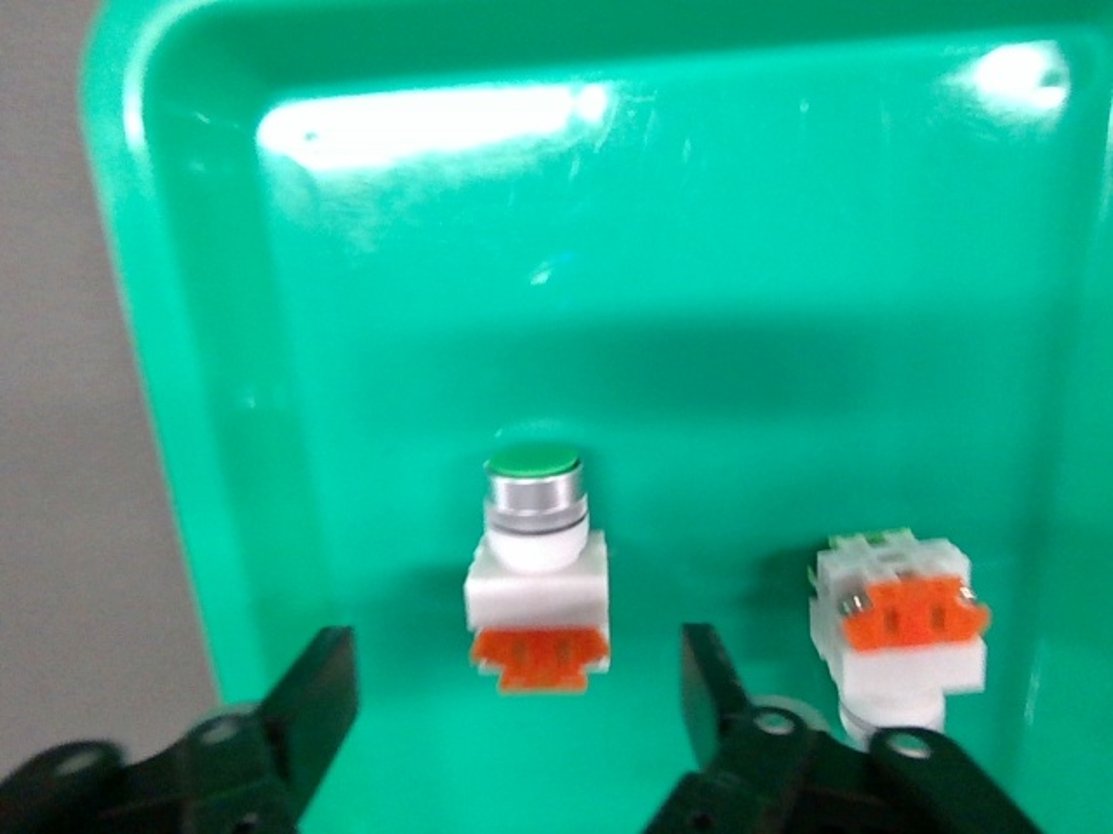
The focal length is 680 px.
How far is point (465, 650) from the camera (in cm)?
20.8
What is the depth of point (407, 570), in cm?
20.1
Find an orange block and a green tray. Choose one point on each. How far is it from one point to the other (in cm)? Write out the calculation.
Orange block: at (539, 659), depth: about 17.3 cm
Green tray: at (767, 252), depth: about 17.4 cm
Gap in the image plane: about 12.0 cm
Depth gap = 17.4 - 17.3 = 0.1 cm
Straight-line distance = sqrt(gap in the image plane^2 + depth gap^2) = sqrt(12.0^2 + 0.1^2) = 12.0 cm
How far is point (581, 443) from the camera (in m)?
0.189
